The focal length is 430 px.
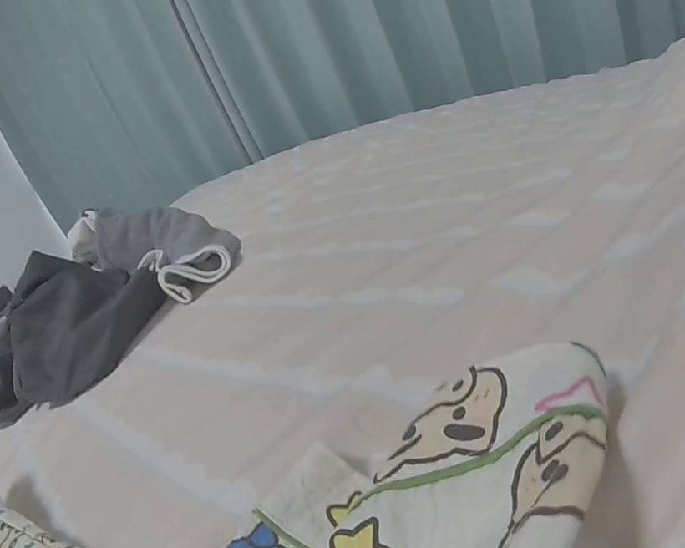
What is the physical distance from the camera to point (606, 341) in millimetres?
137

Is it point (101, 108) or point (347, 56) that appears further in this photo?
point (101, 108)

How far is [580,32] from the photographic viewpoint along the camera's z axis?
0.966 m

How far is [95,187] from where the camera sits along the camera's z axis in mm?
2101

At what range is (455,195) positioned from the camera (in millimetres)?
402

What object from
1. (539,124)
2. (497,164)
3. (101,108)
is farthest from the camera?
(101,108)

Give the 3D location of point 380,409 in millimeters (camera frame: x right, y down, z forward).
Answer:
(15, 59, 186)

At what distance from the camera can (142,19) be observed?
1501mm

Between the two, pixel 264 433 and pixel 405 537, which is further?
pixel 264 433

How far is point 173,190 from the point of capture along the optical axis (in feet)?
6.203

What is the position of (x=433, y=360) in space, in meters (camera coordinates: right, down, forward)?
(0.042, 0.040, 0.197)

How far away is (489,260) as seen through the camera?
0.256 metres

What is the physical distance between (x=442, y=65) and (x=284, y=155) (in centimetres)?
50.4

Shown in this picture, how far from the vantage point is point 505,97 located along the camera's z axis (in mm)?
794

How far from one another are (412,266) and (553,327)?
5.75 inches

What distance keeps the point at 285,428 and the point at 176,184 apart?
1832mm

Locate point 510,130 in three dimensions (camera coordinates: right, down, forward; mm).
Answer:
(212, -197, 543)

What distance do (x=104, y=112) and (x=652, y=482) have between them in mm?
2185

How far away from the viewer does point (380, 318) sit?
26.2 cm

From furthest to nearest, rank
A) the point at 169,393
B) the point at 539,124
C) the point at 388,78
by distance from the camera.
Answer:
the point at 388,78, the point at 539,124, the point at 169,393

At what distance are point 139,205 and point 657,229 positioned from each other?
2171 millimetres

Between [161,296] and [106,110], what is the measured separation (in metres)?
1.655
